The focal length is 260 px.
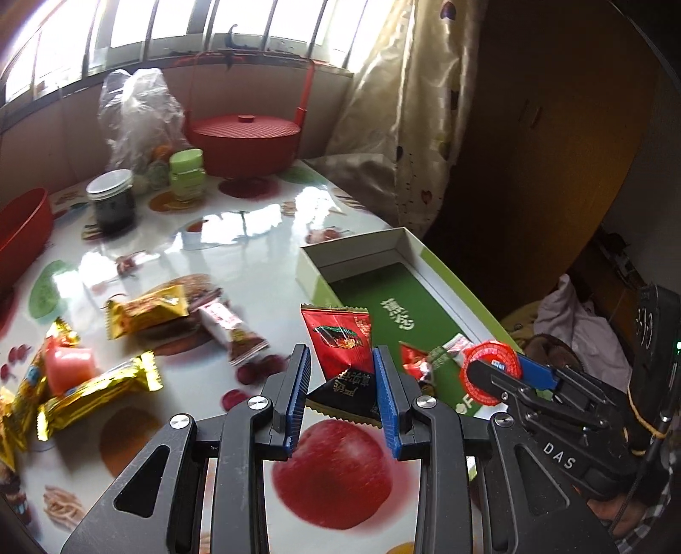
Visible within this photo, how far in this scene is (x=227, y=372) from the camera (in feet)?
0.59

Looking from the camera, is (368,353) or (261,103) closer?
(368,353)

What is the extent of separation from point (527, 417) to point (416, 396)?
0.237 feet

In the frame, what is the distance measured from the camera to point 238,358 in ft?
0.58

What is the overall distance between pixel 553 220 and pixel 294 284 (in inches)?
35.09

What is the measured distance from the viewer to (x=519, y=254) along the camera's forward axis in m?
0.78

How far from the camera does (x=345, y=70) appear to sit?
1.915 feet

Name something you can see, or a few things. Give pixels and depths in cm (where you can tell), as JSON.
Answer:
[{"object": "green box", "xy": [315, 279], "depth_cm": 22.8}, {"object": "green jar", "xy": [186, 175], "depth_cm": 29.4}, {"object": "pink jelly cup", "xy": [68, 369]}, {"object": "fruit-print tablecloth", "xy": [256, 256], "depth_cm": 27.1}, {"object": "dark jar", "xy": [112, 200]}, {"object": "plastic bag", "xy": [136, 115]}]

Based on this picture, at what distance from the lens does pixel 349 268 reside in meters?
0.29

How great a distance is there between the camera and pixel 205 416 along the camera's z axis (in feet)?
0.50

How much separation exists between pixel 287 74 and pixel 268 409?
0.71 m

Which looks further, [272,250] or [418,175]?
[418,175]

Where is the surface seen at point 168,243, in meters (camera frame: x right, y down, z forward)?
(-0.194, -0.049, 0.252)

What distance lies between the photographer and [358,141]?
692 mm

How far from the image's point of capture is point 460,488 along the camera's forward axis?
0.139 ft

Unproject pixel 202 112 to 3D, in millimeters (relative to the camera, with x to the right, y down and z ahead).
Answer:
(-294, -376, 417)

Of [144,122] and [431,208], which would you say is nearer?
[144,122]
